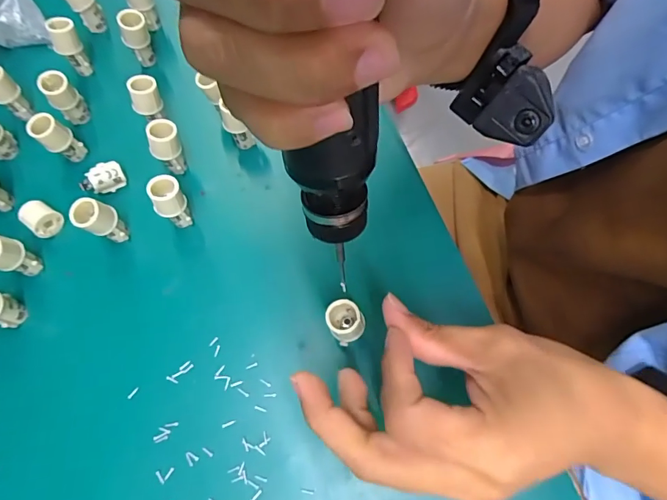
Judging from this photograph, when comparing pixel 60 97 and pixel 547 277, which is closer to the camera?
pixel 60 97

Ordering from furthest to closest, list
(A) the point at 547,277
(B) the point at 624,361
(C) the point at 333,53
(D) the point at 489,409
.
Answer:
(A) the point at 547,277, (B) the point at 624,361, (D) the point at 489,409, (C) the point at 333,53

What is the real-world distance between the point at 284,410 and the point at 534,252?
242mm

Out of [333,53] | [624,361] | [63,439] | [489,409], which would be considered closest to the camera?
[333,53]

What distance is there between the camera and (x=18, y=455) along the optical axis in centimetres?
25.2

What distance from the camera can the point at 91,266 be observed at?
0.299 m

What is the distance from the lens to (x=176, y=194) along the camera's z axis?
27.0cm

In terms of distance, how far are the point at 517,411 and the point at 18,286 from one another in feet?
1.018

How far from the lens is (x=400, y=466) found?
0.177 metres

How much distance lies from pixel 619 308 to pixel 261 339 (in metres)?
0.249

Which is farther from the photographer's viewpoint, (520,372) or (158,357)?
(158,357)

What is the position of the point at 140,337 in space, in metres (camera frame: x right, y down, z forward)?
(-0.122, 0.055, 0.278)

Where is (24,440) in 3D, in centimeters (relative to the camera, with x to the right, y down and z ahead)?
(-17.9, 11.0, 25.5)

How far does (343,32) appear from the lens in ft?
0.324

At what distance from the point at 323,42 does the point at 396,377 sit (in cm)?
13.4

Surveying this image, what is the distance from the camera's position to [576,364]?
188 mm

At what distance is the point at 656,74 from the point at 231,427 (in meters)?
0.312

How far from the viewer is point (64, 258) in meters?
0.302

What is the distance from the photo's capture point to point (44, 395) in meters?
0.265

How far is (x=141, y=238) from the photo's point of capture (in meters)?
0.305

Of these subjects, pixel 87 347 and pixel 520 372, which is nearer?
pixel 520 372

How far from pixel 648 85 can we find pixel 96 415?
374mm

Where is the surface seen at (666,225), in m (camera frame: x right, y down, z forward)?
(0.180, -0.013, 0.239)
